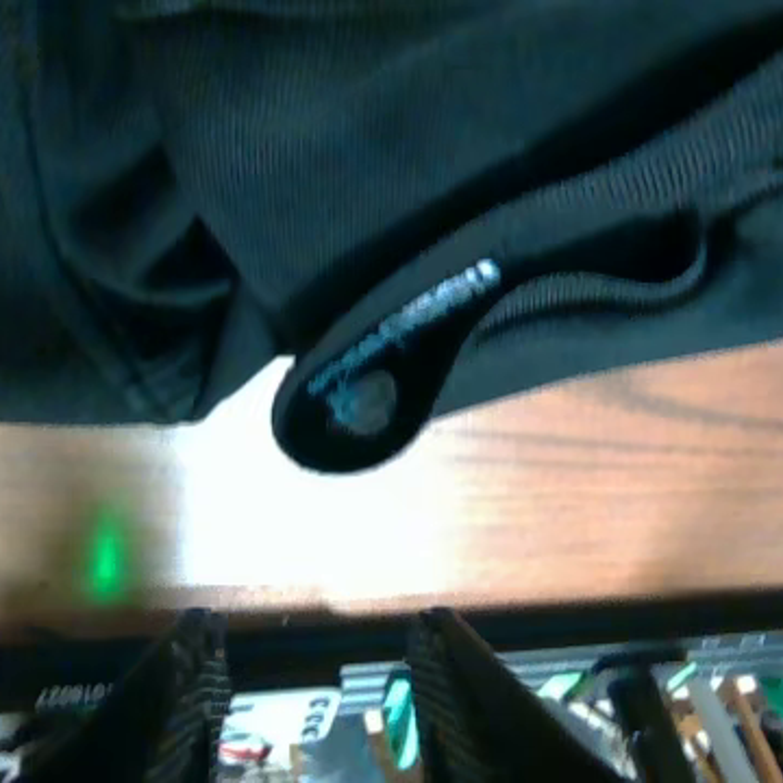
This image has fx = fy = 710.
### Moving forward 3 centimeters along where it's aimed, does the hand stay short of the garment at pixel (477, 199)? (yes/no)
yes

### How should I move — left/right, up/down — so the gripper aims at the garment at pixel (477, 199)? Tell me briefly.
Jog 3.1 centimeters right and 4.6 centimeters up.

